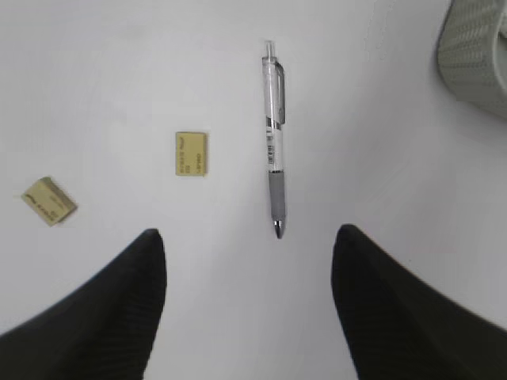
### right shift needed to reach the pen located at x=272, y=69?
yes

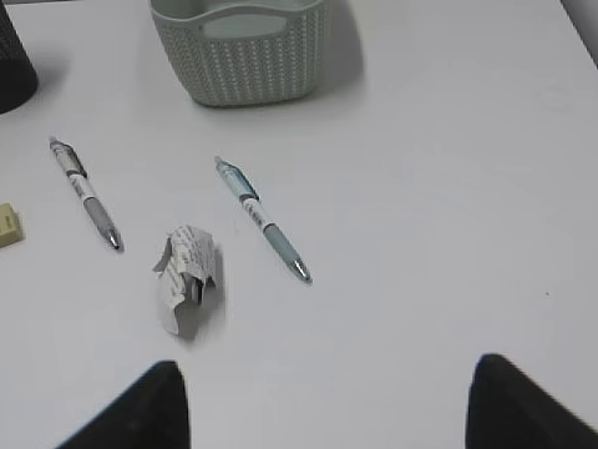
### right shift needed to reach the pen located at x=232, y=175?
no

